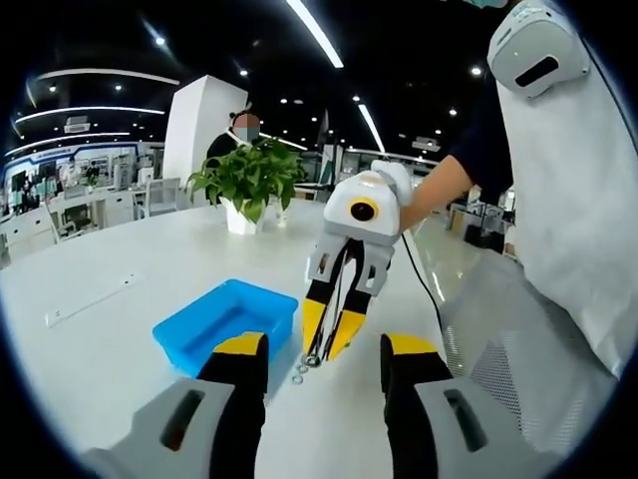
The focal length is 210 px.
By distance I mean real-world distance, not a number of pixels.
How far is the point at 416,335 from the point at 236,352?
30.6cm

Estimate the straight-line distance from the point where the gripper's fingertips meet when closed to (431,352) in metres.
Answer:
0.06

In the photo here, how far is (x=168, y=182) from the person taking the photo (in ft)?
6.33

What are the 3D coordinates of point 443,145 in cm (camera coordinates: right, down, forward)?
(324.2, -255.6, 460.5)

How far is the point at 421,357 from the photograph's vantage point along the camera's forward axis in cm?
7.4

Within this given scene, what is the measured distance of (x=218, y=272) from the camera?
418 mm

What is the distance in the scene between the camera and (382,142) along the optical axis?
16.808 feet

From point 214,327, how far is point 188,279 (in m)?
0.17

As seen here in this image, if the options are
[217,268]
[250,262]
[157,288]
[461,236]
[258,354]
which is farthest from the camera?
[461,236]

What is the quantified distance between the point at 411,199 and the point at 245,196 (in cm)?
53.5

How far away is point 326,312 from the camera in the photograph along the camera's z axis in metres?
0.18

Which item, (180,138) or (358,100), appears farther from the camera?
(358,100)

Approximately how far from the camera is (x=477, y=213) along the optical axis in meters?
4.27

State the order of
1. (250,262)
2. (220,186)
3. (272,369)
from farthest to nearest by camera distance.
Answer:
(220,186) > (250,262) > (272,369)

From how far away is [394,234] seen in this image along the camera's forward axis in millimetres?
203

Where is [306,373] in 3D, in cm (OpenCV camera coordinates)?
(-2.0, 16.0, 21.5)

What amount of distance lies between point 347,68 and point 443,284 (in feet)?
11.30

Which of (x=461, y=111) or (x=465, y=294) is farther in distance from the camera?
(x=461, y=111)

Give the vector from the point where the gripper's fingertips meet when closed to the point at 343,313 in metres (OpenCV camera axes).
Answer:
(0.014, 0.005, 0.059)

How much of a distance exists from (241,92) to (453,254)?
497.9 centimetres

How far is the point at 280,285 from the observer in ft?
1.35

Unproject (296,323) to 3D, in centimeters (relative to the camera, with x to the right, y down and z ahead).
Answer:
(-4.1, 13.0, 30.6)

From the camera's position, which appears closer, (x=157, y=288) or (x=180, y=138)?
(x=157, y=288)

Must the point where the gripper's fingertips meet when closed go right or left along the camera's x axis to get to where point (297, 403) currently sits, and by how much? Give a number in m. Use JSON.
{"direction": "left", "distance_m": 0.030}

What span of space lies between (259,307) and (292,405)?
0.16 meters

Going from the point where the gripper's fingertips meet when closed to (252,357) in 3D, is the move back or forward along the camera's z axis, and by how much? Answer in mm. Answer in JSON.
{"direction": "back", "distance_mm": 36}

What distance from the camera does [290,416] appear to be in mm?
153
